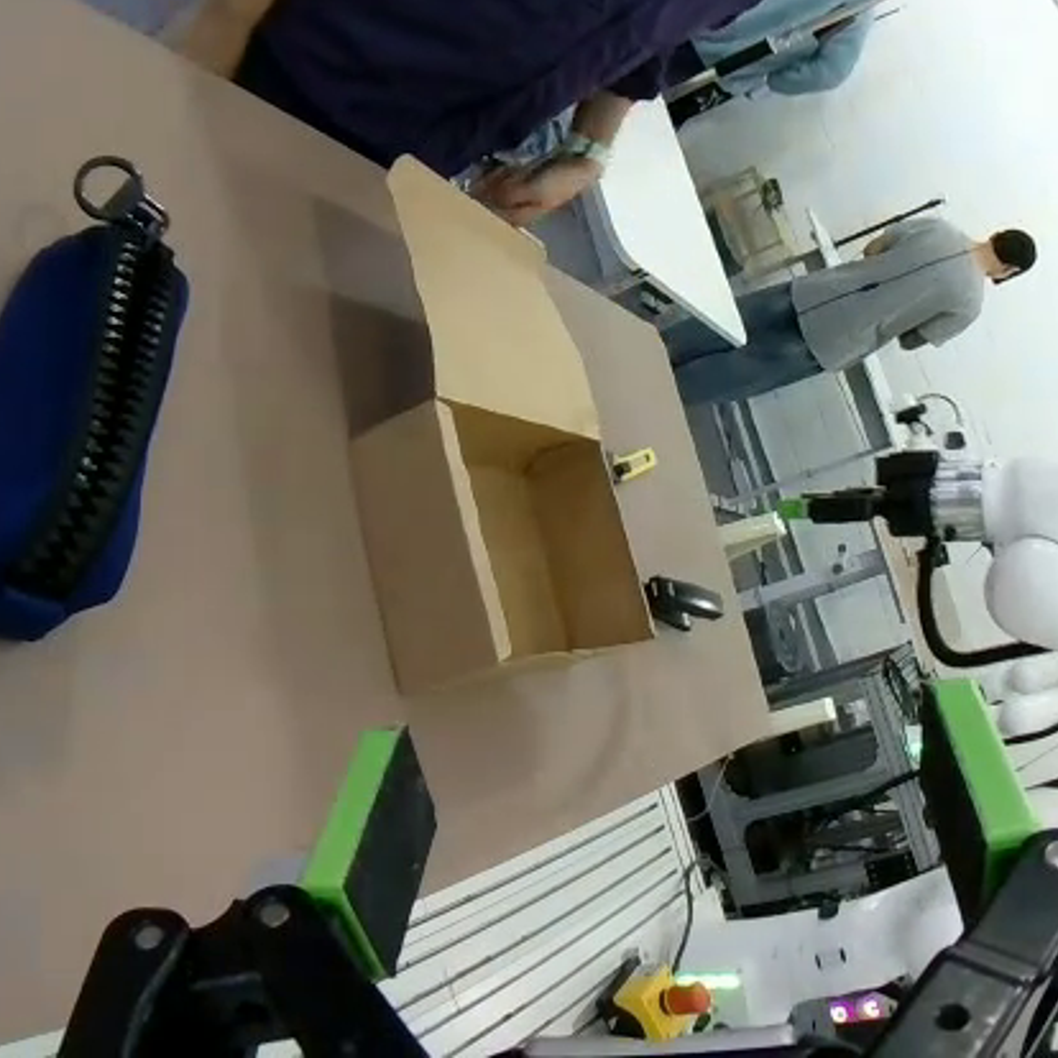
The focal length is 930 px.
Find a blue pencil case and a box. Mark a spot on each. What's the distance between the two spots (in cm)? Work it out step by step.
Blue pencil case: pixel (26, 522), depth ≈ 32.8 cm
Box: pixel (532, 578), depth ≈ 80.1 cm
Offset in the image plane ≈ 17.6 cm
Depth offset = 80.1 − 32.8 = 47.3 cm
Distance = √(offset in the image plane² + depth offset²) = √(17.6² + 47.3²) = 50.5 cm
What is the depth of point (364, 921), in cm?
10.6
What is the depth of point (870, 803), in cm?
247.0
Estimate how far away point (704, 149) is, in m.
4.598
